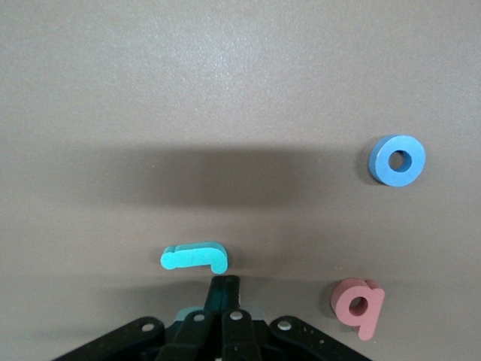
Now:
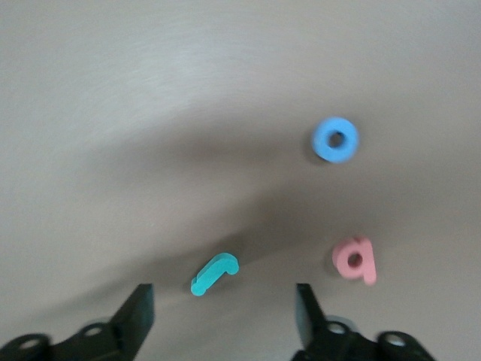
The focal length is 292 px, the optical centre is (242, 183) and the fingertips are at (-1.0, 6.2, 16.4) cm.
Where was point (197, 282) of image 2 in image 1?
[172, 254]
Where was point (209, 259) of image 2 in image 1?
[198, 241]
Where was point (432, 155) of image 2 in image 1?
out of view
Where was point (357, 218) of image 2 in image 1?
[380, 259]
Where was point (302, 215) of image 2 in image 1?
[322, 231]
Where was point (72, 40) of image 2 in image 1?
out of view
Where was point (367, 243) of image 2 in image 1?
[380, 292]
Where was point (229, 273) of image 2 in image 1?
[213, 269]
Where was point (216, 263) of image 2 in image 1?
[203, 249]
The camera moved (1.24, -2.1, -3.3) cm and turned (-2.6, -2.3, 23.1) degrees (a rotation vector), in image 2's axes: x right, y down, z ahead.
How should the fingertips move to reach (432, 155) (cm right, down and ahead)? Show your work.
In image 1: out of view, so can't triangulate
Depth: about 18.4 cm
Right of the camera = (x - centre x) * depth / focal length = (432 - 242) * 18.4 / 292 = 12.0 cm
Down from the camera = (y - centre y) * depth / focal length = (155 - 183) * 18.4 / 292 = -1.8 cm
Offset = (right, down, depth) - fingertips = (12.0, -1.8, 18.4) - (-1.0, 6.2, 16.4) = (13.0, -8.0, 2.0) cm
Between the fingers? no
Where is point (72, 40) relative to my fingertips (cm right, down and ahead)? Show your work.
In image 1: out of view, so can't triangulate
Depth: about 14.7 cm
Right of the camera: about -8.7 cm
Down from the camera: about -7.3 cm
Offset = (right, down, depth) - fingertips = (-8.7, -7.3, 14.7) - (-1.0, 6.2, 16.4) = (-7.7, -13.5, -1.7) cm
Between the fingers? no
